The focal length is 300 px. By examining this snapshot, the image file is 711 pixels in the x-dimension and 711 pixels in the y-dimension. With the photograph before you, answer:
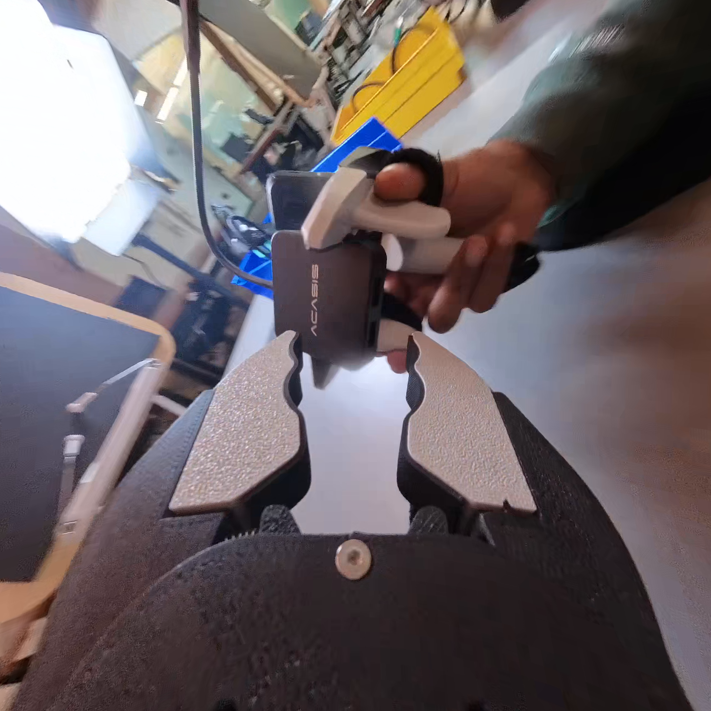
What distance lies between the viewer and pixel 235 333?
2.48 meters

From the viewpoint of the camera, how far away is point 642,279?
0.654ft

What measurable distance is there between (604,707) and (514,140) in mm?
251

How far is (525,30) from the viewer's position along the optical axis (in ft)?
1.76

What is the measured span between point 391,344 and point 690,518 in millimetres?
163

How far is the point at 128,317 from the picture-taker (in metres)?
0.43

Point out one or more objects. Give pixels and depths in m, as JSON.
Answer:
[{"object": "black adapter box", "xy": [327, 304], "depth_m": 0.141}]

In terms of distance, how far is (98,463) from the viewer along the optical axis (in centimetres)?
32.3

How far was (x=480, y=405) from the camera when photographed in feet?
0.29

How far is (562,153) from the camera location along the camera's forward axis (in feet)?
0.62

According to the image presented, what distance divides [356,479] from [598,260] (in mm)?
268

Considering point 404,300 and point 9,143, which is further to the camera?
point 9,143

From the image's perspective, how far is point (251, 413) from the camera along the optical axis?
84mm

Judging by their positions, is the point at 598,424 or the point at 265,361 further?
the point at 598,424

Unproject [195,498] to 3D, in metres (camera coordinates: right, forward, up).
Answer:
(-0.033, 0.062, -0.030)

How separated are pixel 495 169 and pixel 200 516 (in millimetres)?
221

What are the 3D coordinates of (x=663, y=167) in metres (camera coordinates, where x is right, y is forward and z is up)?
(0.211, 0.205, 0.129)

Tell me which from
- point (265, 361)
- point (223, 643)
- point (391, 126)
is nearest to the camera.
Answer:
point (223, 643)
